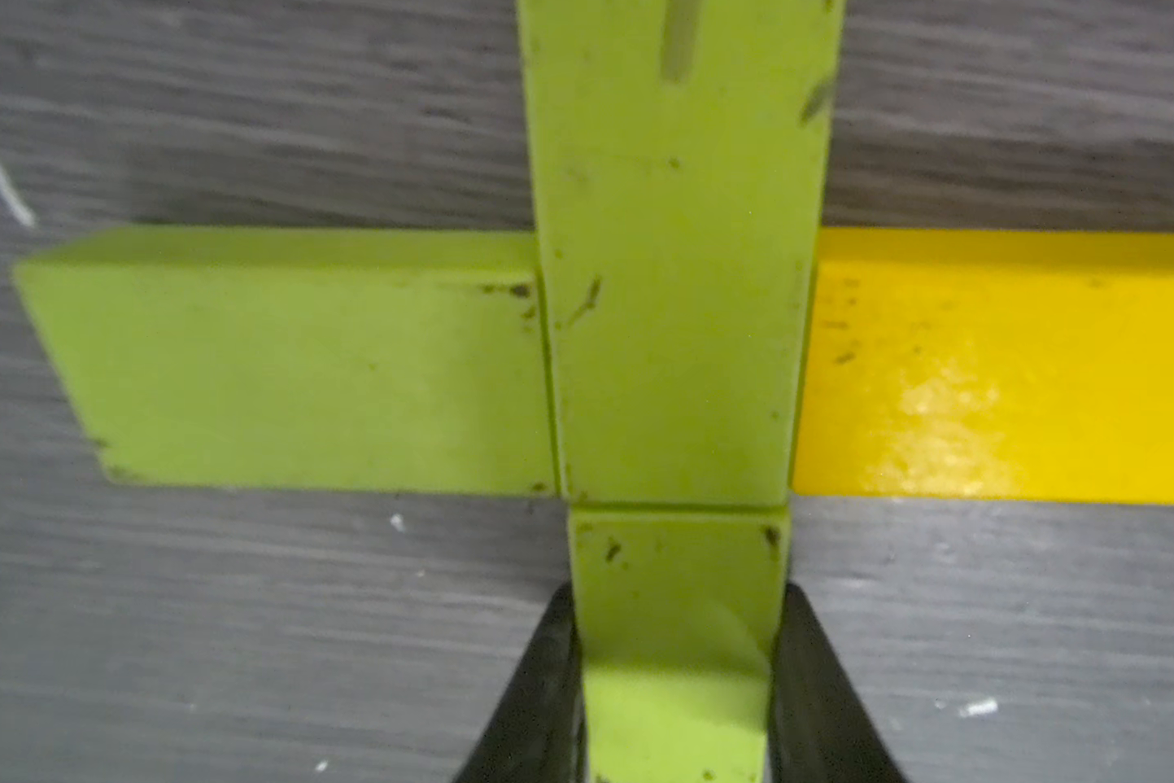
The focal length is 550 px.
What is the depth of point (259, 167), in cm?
7.0
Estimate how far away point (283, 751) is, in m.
0.117
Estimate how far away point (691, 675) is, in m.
0.082
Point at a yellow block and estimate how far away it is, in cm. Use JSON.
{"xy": [1040, 366], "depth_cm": 6.1}
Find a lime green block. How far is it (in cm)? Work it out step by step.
Pixel: (259, 356)
Edge pixels: (49, 354), (543, 364)
Apparent size = √((543 - 49)² + (364 - 354)²) = 494 px
Physical size ≈ 5.9 cm
Depth = focal length · physical size / apparent size = 550 · 5.9 / 494 = 6.6 cm
